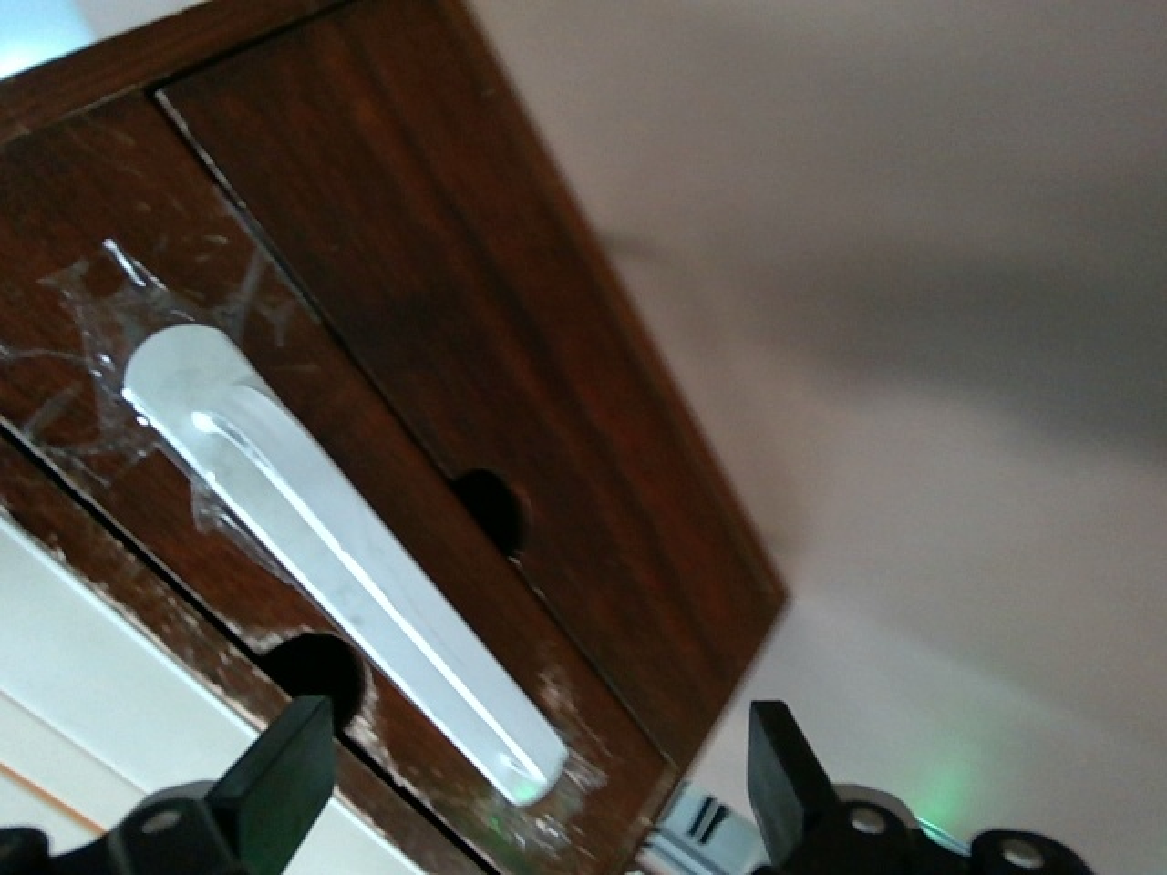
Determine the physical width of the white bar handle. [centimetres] 3.2 cm.
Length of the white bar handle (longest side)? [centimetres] 20.4 cm.
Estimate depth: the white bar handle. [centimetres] 21.1 cm.
